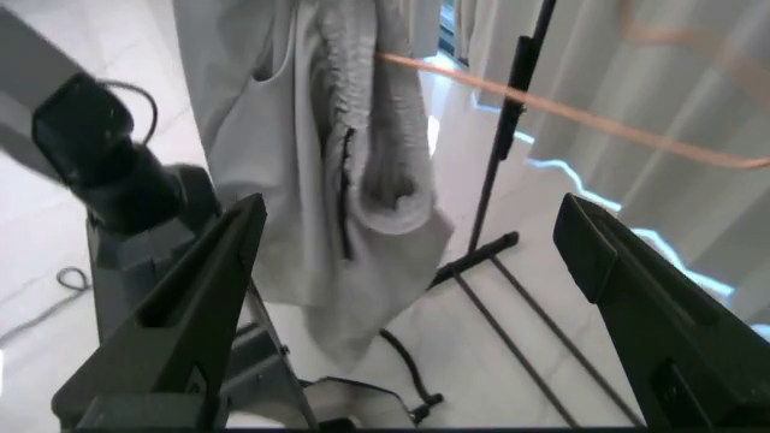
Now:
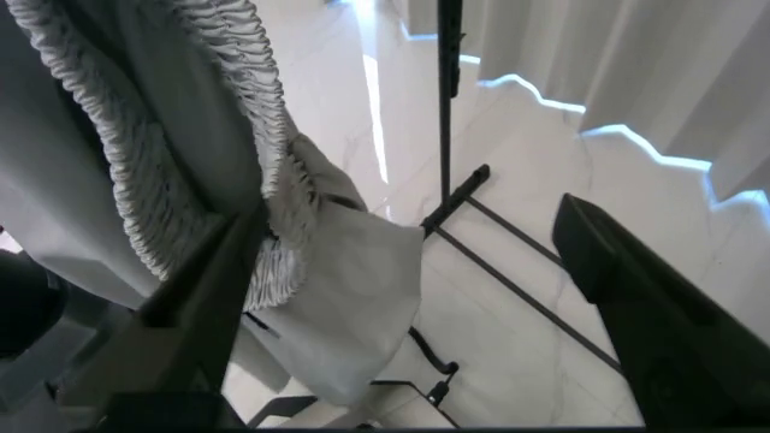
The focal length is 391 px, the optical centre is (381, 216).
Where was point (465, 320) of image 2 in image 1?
[460, 365]
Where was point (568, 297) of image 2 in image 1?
[563, 372]
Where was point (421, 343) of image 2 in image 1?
[413, 372]
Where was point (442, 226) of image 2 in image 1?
[461, 274]
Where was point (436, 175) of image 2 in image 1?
[467, 229]
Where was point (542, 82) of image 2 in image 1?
[585, 174]
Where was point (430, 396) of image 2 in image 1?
[411, 413]
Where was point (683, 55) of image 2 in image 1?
[721, 182]
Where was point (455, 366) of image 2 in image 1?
[440, 398]
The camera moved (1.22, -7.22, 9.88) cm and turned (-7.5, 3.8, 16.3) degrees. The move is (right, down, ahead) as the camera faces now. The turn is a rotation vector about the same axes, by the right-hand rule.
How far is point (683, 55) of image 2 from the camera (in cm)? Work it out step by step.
Match in image 1: (721, 182)
Lens distortion: small
Corrected for the turn = (721, 182) rotated by (7.5, -3.8, -16.3) degrees = (660, 44)
Parallax in x = 660 - 683 = -23 px
Pixels from centre = 660 - 381 = 279 px
Depth = (focal length * move right - pixels from centre * move ahead) / parallax = (391 * 1.22 - 279 * 9.88) / (-23) = (477.02 - 2756.52) / (-23) = -2279.5 / (-23) = 99.1 cm
